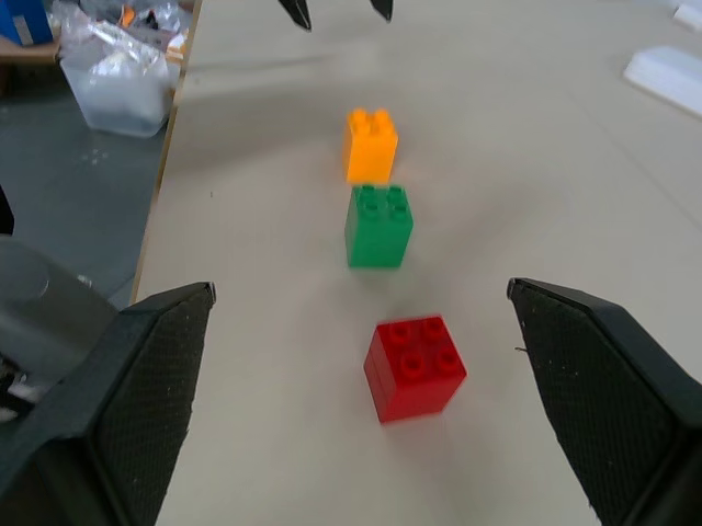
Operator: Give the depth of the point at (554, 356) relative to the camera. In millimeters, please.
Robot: 84 millimetres from the camera.
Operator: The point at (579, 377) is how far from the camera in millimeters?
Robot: Somewhere near 75 millimetres.
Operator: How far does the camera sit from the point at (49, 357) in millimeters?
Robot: 386 millimetres from the camera.
